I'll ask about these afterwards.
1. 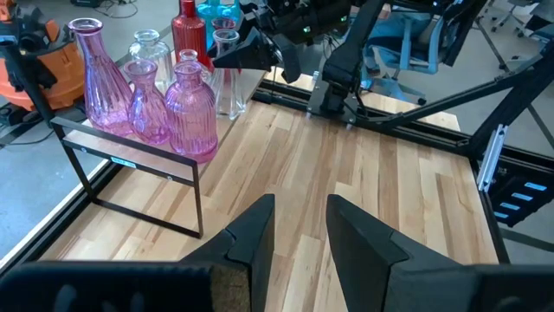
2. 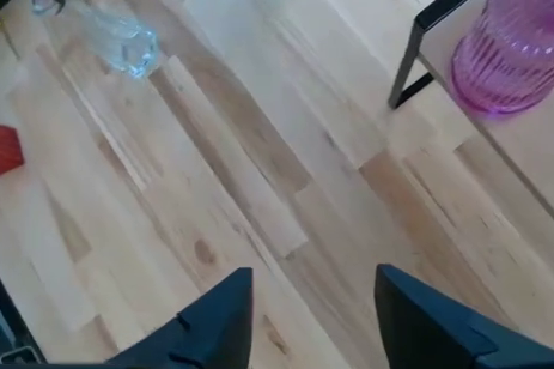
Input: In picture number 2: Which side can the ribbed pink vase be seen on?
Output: Right.
